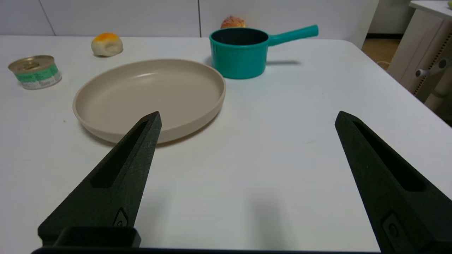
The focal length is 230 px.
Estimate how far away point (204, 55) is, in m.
0.52
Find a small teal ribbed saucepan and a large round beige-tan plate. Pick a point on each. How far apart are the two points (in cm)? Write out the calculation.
Small teal ribbed saucepan: pixel (239, 55), depth ≈ 39.7 cm
Large round beige-tan plate: pixel (105, 131), depth ≈ 26.1 cm
Offset in the image plane ≈ 20.6 cm
Depth offset = 39.7 - 26.1 = 13.6 cm
Total distance = √(offset in the image plane² + depth offset²) = √(20.6² + 13.6²) = 24.7 cm
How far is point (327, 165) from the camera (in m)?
0.27
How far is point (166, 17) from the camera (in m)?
0.59
